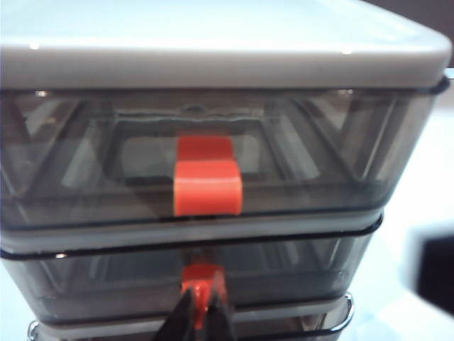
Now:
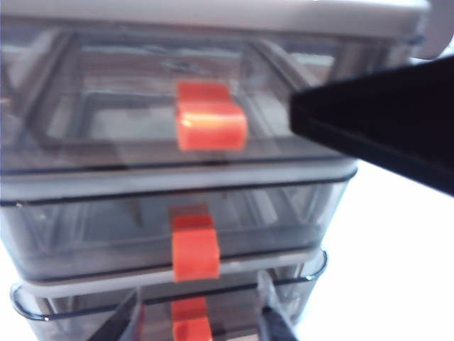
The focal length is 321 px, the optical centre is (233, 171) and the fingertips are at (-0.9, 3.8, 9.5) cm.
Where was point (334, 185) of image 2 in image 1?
[354, 237]
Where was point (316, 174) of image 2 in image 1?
[331, 226]
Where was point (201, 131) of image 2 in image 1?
[191, 195]
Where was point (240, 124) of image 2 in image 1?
[234, 187]
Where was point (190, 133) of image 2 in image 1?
[181, 197]
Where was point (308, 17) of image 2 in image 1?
[313, 74]
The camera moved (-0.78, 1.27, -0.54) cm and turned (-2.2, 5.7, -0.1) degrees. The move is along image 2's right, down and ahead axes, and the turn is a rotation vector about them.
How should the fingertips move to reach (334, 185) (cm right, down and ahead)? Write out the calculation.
Same point in image 1: (354, 237)
Lens distortion: small
Without the rotation = (354, 237) rotated by (2.2, -5.7, 0.1) degrees = (318, 223)
Shift in y = 223 − 185 = 38 px
Pixels from centre = 223 − 171 = 52 px
Depth = (focal length × move down − pixels from centre × move ahead) / shift = (321 × 1.27 − 52 × (-0.54)) / 38 = (407.67 − (-28.08)) / 38 = 435.75 / 38 = 11.5 cm
Right of the camera = (x − centre x) × depth / focal length = (334 − 233) × 11.5 / 321 = 3.6 cm
Down from the camera = (y − centre y) × depth / focal length = (185 − 171) × 11.5 / 321 = 0.5 cm
Offset = (right, down, depth) − fingertips = (3.6, 0.5, 11.5) − (-0.9, 3.8, 9.5) = (4.5, -3.3, 2.0) cm
If I closed now, would that point be between the fingertips? no
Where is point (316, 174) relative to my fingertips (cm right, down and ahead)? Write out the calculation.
Same point in image 1: (331, 226)
Lens distortion: small
Without the rotation = (331, 226) rotated by (2.2, -5.7, 0.1) degrees = (296, 212)
Shift in y = 212 − 174 = 38 px
Pixels from centre = 212 − 171 = 41 px
Depth = (focal length × move down − pixels from centre × move ahead) / shift = (321 × 1.27 − 41 × (-0.54)) / 38 = (407.67 − (-22.14)) / 38 = 429.81 / 38 = 11.3 cm
Right of the camera = (x − centre x) × depth / focal length = (316 − 233) × 11.3 / 321 = 2.9 cm
Down from the camera = (y − centre y) × depth / focal length = (174 − 171) × 11.3 / 321 = 0.1 cm
Offset = (right, down, depth) − fingertips = (2.9, 0.1, 11.3) − (-0.9, 3.8, 9.5) = (3.8, -3.7, 1.8) cm
If I closed now, would that point be between the fingertips? no
